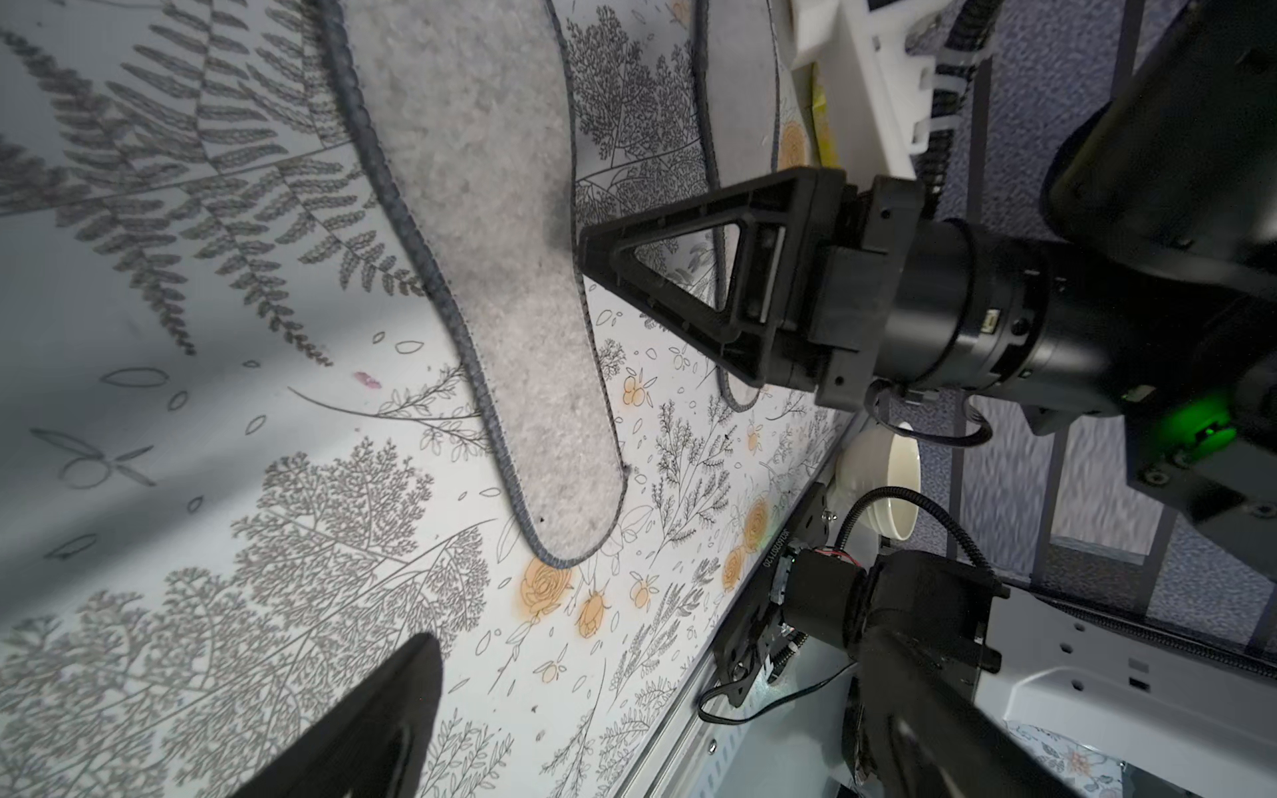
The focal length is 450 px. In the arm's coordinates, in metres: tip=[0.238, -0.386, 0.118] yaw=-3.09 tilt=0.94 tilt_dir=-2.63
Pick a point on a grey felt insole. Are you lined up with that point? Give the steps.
Grey felt insole: pixel (449, 73)
Where the gripper would land if lowered straight down: (429, 533)
Gap right in the image ≈ 0.010 m
Gap up in the image ≈ 0.143 m
Image right, in the arm's axes = (cos(yaw), sin(yaw)) = (cos(-3.09), sin(-3.09)) = (-0.999, -0.052)
Image up, in the arm's axes = (-sin(yaw), cos(yaw)) = (0.052, -0.999)
Move = gap right × image right + gap up × image up = 0.010 × (-0.999, -0.052) + 0.143 × (0.052, -0.999) = (-0.003, -0.143) m
New position = tip + move = (0.238, -0.386) + (-0.003, -0.143) = (0.235, -0.529) m
Distance to move = √((-0.003)² + (-0.143)²) = 0.143 m
Lined up (within 0.02 m)? 0.143 ≥ 0.02, so no
